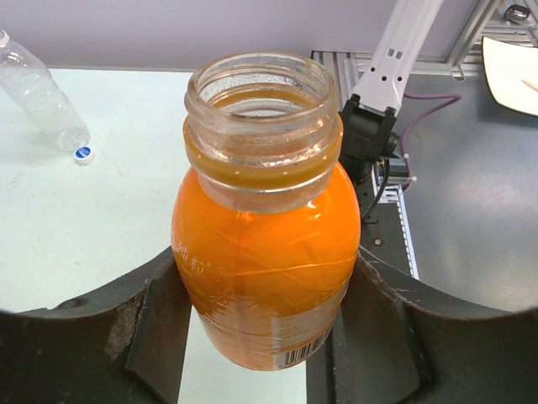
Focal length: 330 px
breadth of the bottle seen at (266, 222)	56 mm
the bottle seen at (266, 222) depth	84 mm
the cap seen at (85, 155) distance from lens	543 mm
